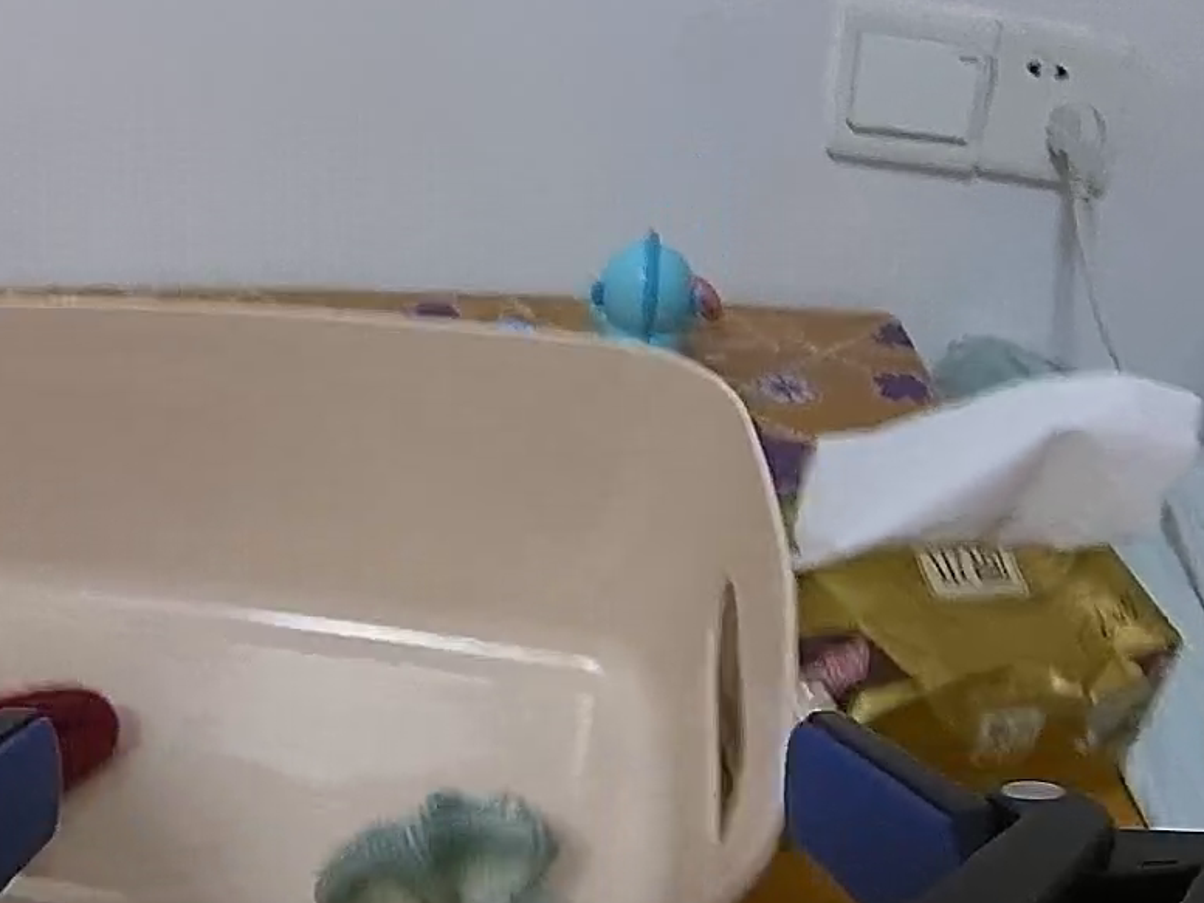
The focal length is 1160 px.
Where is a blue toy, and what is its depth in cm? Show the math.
Position in the image: (645, 291)
Endpoints: (604, 265), (696, 329)
Span in pixels = √((696 - 604)² + (329 - 265)²) = 112 px
True span ≈ 5.1 cm
Distance = focal length · true span / span in pixels = 1160 · 5.1 / 112 = 52.8 cm
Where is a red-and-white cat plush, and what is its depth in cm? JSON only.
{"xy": [89, 728], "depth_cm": 33.8}
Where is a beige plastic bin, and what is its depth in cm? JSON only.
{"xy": [296, 420], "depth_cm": 35.9}
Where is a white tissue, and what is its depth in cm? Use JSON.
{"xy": [994, 466], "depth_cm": 30.2}
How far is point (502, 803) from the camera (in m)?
0.278
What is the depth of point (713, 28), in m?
0.541
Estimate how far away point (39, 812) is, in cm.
12.0
